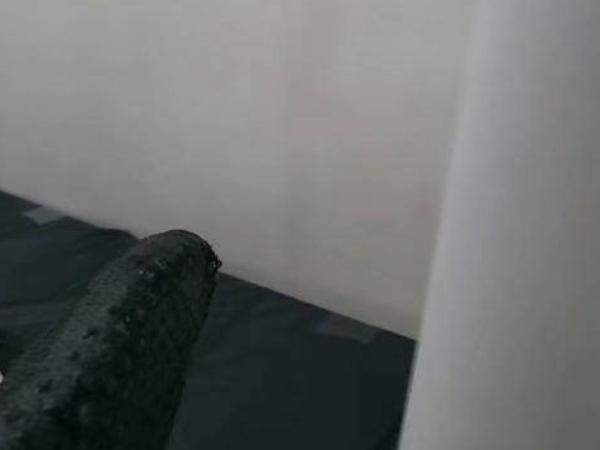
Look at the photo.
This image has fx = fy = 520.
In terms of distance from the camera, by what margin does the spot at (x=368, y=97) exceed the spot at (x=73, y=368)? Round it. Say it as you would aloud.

Forty-four centimetres

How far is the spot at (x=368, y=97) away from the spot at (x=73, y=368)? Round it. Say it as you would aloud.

Forty-seven centimetres

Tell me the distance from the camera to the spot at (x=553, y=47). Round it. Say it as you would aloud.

Eight centimetres

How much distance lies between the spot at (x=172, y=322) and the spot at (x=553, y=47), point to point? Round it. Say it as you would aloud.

Seven centimetres

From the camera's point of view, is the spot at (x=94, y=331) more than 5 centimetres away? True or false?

True

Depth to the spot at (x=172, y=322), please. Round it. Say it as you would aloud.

Eight centimetres

